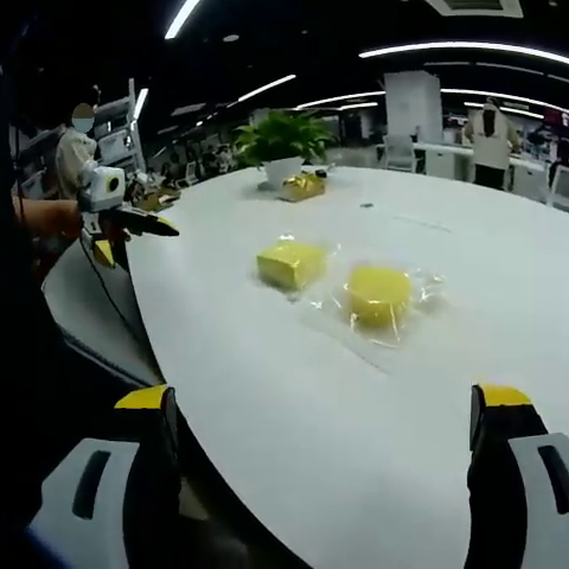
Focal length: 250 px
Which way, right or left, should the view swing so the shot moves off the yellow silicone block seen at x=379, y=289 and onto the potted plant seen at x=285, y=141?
Left.
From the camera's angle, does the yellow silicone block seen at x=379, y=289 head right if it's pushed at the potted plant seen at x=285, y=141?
No.
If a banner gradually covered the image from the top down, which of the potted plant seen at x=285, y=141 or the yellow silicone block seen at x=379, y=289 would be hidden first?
The potted plant.
